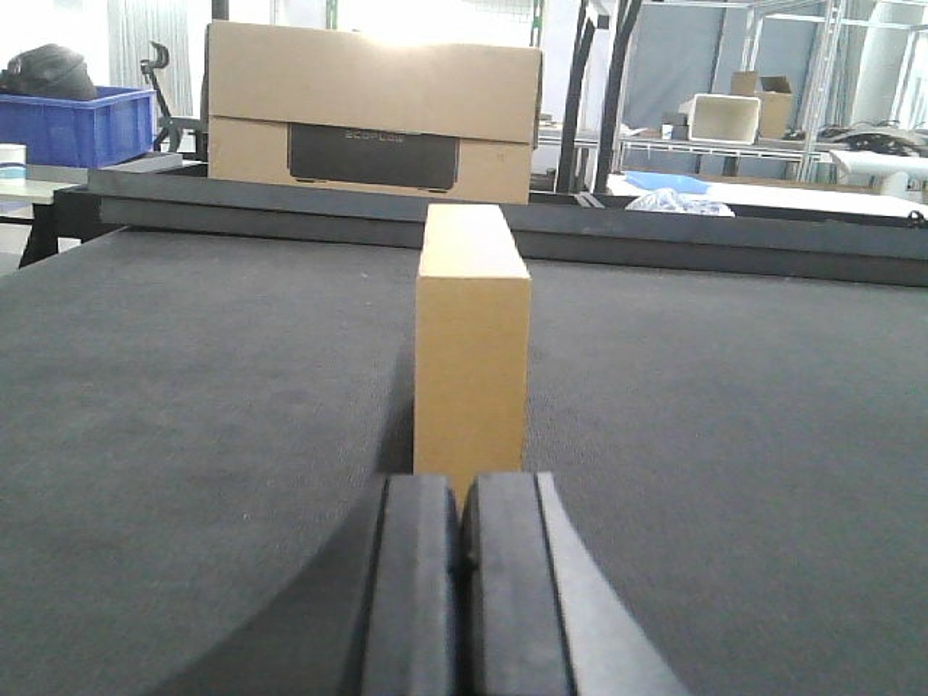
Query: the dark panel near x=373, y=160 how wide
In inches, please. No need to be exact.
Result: ~3 inches
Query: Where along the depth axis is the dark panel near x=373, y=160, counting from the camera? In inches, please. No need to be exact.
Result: ~40 inches
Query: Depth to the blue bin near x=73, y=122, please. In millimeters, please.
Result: ~1609 millimeters
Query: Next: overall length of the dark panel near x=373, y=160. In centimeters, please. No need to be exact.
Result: ~24 centimeters
